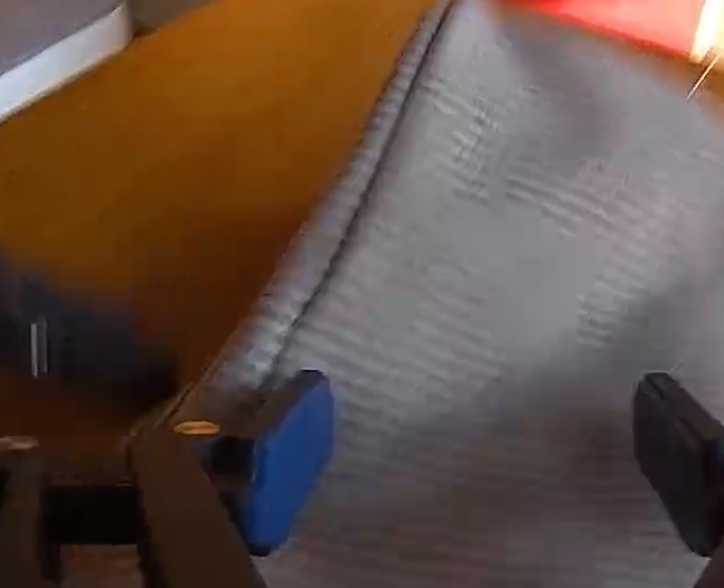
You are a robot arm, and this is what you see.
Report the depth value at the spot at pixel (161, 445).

94 mm

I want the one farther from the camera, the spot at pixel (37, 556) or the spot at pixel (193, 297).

the spot at pixel (193, 297)

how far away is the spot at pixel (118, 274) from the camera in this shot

298 mm

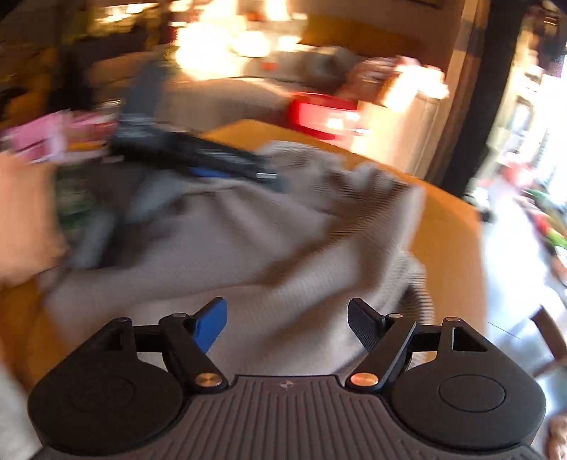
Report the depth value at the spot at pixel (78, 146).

658 mm

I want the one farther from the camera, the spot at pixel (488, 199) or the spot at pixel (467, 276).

the spot at pixel (488, 199)

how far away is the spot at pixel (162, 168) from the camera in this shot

188 mm

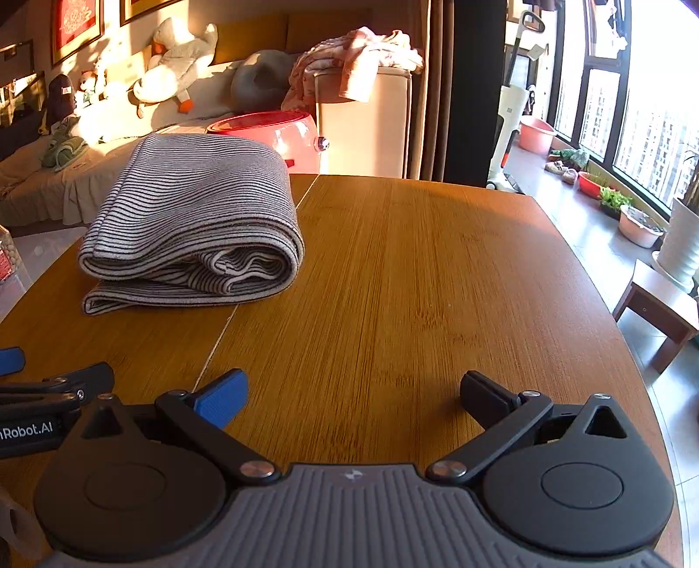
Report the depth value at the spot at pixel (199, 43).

1135 mm

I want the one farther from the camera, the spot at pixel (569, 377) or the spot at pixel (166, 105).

the spot at pixel (166, 105)

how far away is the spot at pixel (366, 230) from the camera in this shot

272 mm

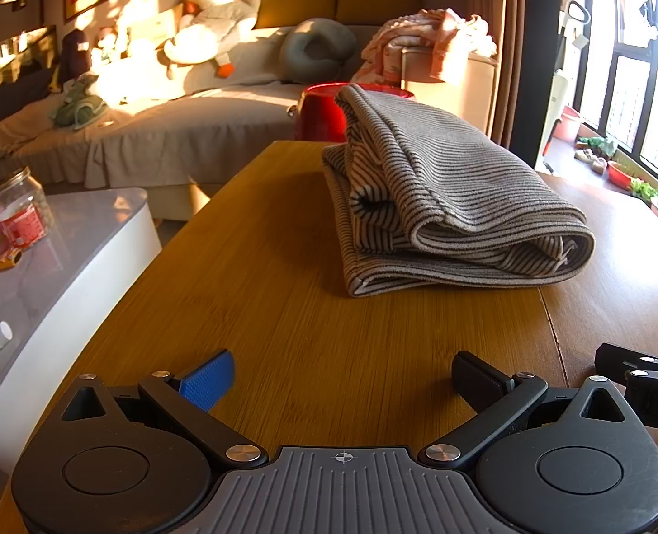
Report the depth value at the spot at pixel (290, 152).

383 mm

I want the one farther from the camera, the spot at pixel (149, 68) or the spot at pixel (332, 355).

the spot at pixel (149, 68)

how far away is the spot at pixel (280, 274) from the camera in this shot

210 mm

